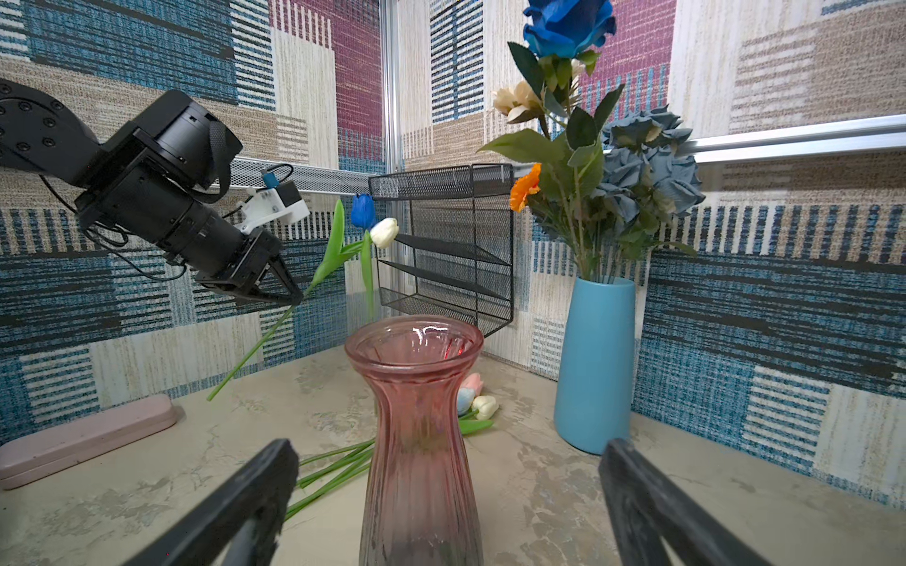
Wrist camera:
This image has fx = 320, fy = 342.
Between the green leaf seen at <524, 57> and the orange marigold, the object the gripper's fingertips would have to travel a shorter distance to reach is the green leaf.
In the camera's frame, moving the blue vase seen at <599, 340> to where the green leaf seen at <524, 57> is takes 0.13 metres to the left, 0.24 metres up and 0.14 metres back.
